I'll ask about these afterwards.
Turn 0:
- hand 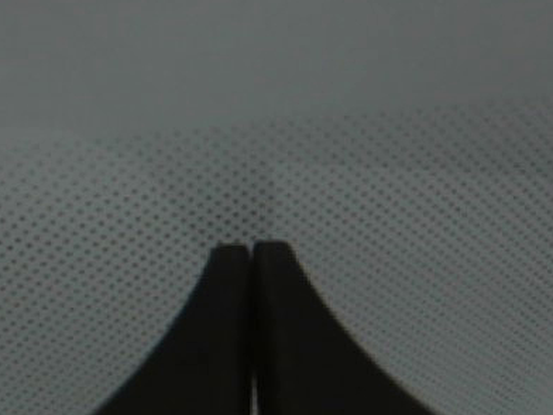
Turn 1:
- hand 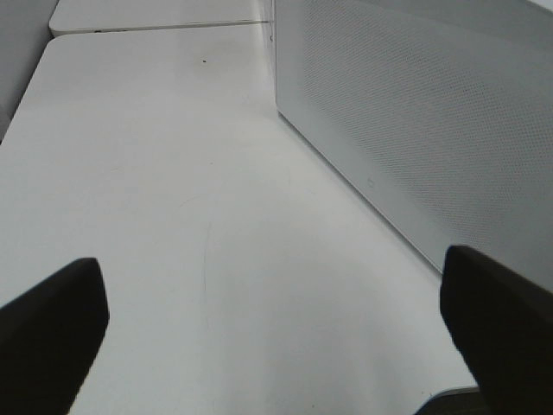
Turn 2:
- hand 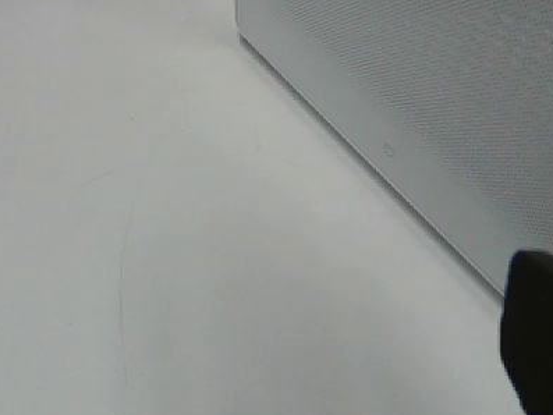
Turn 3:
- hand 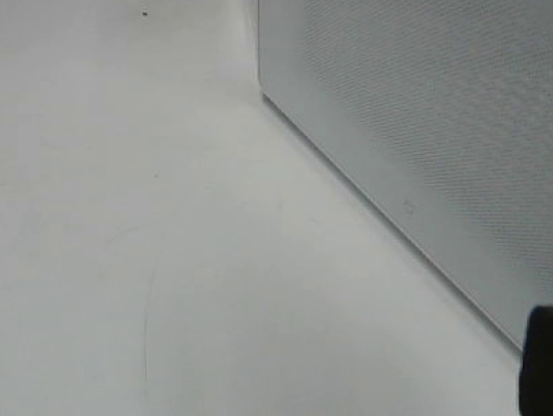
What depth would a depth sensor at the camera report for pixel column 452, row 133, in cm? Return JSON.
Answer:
{"value_cm": 36.9}
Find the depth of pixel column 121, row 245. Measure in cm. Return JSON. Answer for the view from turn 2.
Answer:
{"value_cm": 42.4}
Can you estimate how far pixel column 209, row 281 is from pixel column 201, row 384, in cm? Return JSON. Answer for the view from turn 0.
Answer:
{"value_cm": 2.6}
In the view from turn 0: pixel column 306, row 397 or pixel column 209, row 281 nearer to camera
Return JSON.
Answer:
{"value": "pixel column 306, row 397"}
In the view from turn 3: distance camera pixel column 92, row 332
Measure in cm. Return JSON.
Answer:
{"value_cm": 40.8}
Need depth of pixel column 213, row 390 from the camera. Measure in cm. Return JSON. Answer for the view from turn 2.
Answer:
{"value_cm": 37.2}
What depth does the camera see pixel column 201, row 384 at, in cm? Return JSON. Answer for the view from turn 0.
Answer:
{"value_cm": 7.9}
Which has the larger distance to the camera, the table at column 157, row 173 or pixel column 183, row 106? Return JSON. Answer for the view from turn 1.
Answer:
{"value": "pixel column 183, row 106"}
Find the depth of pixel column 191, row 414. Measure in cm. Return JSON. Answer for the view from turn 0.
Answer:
{"value_cm": 7.3}
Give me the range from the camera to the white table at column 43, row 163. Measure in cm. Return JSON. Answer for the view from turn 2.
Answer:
{"value_cm": 46.1}
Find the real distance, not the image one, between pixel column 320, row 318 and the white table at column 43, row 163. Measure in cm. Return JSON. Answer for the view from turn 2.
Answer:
{"value_cm": 21.5}
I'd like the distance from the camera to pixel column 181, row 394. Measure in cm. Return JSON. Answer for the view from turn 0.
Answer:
{"value_cm": 7.7}
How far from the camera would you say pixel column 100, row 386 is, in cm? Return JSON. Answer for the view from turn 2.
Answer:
{"value_cm": 37.0}
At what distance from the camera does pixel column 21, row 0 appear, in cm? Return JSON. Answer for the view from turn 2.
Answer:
{"value_cm": 56.8}
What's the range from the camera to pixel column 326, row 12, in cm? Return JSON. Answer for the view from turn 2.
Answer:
{"value_cm": 42.3}
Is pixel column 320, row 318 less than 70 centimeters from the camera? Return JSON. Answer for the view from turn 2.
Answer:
{"value": true}
